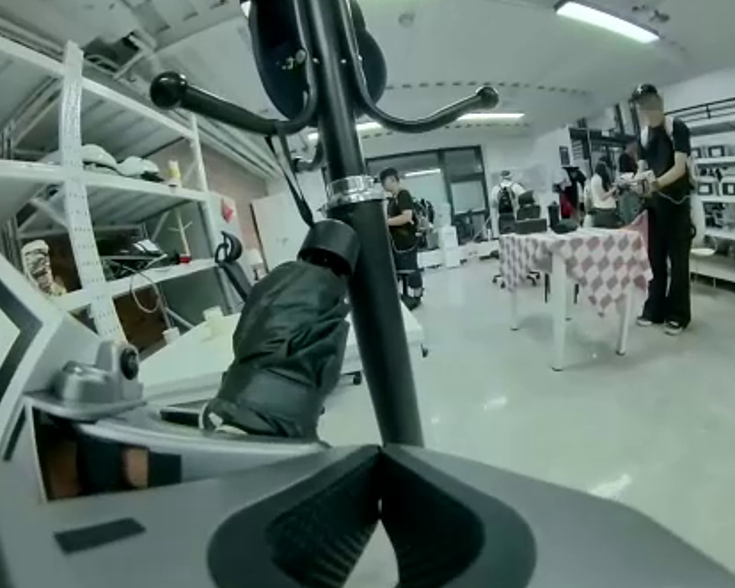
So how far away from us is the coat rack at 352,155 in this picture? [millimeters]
Depth: 211 mm.
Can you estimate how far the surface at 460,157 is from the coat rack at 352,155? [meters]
Just about 5.357 m.
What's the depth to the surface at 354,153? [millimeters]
212 mm, roughly.
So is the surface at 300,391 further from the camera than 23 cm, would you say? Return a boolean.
false
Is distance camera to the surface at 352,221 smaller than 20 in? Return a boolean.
true
